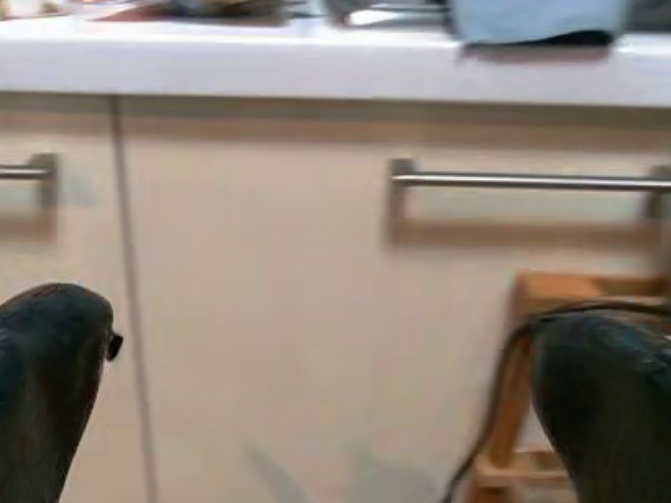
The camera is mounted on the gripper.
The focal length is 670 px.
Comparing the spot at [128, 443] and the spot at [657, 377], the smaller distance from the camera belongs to the spot at [657, 377].
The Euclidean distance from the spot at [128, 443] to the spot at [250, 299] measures 0.190m.
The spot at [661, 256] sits 0.516m from the camera.
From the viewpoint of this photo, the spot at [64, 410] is 0.083m away.
